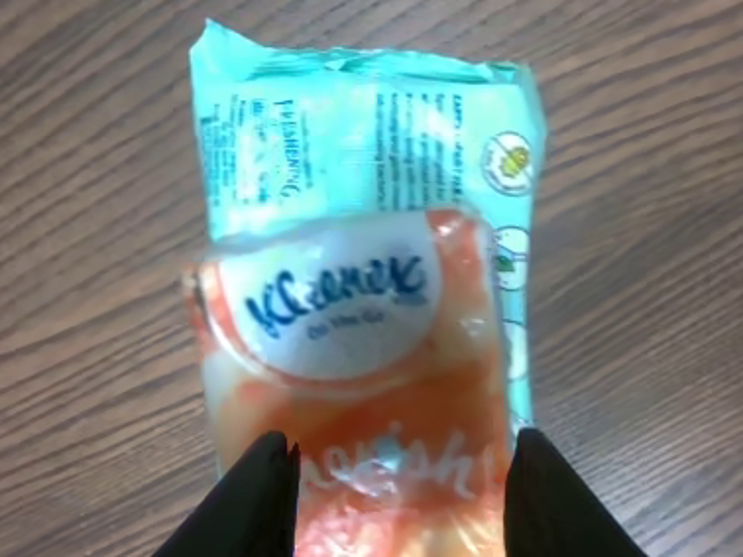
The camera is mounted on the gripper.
Question: How far must I translate sideways so my jaws align with the red-labelled packet @ (342, 308)?
Answer: left by 0.8 cm

Question: What distance is the red-labelled packet @ (342, 308) from the camera at?
a. 5.8 cm
b. 10.3 cm
Answer: b.

